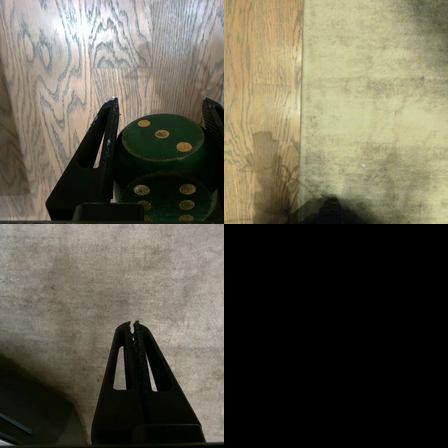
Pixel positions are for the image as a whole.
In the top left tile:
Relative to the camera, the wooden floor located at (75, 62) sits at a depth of 44.4 cm.
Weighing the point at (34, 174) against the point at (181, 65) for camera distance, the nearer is the point at (181, 65).
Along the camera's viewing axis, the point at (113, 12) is 40.0 cm out.
